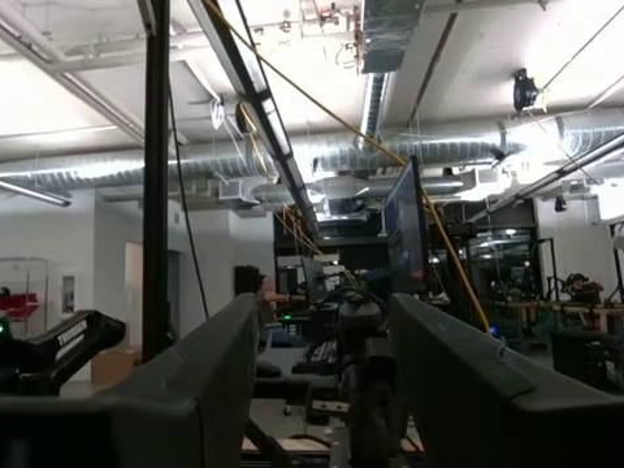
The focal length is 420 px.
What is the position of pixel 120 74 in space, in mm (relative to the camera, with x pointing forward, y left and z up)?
(3612, 1699, 1409)

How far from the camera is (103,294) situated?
5.454 m

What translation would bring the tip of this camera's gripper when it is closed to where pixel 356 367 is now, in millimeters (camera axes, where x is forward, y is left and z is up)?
(458, -55, -161)

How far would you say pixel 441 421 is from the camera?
8.1 cm

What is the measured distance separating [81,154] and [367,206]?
367.7 cm

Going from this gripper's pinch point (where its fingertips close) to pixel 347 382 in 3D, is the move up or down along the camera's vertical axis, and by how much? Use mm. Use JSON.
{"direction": "down", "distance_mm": 178}

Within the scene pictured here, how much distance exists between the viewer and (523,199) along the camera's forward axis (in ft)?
18.292

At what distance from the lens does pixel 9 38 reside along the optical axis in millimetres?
2735

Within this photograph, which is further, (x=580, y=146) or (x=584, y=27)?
(x=580, y=146)

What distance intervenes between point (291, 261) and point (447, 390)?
5.700 metres

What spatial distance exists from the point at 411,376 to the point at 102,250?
6177 mm

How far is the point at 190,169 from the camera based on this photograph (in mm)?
4924

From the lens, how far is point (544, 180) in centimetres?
505.7

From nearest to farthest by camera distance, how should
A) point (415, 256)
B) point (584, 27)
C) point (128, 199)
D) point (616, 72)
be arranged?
point (415, 256) < point (584, 27) < point (616, 72) < point (128, 199)

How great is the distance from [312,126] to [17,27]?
269.7 cm

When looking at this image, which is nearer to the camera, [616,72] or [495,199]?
[616,72]

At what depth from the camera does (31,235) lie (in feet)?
17.641

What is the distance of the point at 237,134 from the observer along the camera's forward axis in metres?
4.476

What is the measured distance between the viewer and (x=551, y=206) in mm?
5572

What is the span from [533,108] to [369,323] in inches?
184.73

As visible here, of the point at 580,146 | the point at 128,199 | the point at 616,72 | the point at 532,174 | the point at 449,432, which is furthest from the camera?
the point at 128,199

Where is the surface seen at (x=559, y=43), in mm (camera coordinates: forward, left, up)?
(3548, -2036, 1570)

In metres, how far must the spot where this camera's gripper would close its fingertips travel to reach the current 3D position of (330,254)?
5.626

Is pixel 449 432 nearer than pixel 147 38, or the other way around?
pixel 449 432

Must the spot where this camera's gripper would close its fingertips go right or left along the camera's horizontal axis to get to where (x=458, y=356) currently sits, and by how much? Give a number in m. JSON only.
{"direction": "right", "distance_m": 0.021}

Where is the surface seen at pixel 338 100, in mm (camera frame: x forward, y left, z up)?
(4031, -248, 1273)

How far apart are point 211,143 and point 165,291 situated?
4.343 meters
